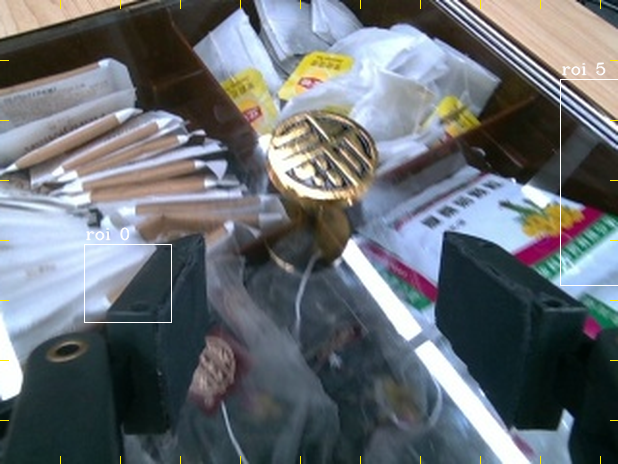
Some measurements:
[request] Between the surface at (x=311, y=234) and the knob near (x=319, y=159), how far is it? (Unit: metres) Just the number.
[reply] 0.035
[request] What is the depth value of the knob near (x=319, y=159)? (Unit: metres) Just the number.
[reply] 0.122
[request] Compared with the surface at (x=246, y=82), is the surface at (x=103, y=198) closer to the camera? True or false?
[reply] True
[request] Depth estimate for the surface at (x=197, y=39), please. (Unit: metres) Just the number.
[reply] 0.207
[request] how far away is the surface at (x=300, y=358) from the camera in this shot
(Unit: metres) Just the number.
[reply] 0.120
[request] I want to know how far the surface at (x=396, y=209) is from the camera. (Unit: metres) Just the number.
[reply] 0.185
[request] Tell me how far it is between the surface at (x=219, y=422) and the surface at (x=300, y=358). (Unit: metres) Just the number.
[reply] 0.028
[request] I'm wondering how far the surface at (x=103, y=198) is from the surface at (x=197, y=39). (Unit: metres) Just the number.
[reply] 0.103
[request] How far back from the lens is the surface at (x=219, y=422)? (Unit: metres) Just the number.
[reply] 0.109
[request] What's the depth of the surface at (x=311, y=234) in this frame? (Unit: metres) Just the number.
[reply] 0.149
